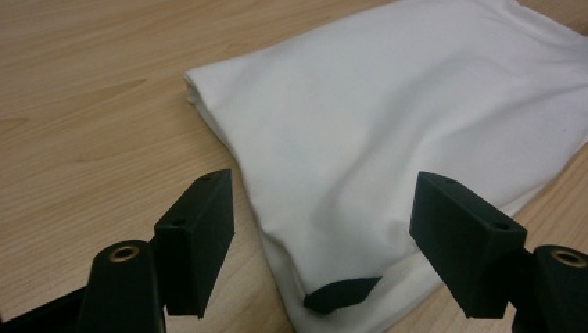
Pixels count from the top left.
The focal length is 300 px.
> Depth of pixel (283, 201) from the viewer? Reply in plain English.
The depth of pixel (283, 201) is 15.1 centimetres.
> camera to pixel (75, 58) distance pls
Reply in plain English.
From where the picture was taken, pixel (75, 58) is about 22.2 centimetres away.
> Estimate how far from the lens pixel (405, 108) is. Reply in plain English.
In camera coordinates, pixel (405, 108) has a depth of 18.5 centimetres.
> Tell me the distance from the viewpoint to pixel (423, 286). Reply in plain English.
Along the camera's viewing axis, pixel (423, 286) is 12.8 centimetres out.
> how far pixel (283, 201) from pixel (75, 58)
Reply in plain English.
Straight-line distance, pixel (283, 201) to pixel (75, 58): 19.8 centimetres.
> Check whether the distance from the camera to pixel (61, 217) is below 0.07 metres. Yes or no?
No.
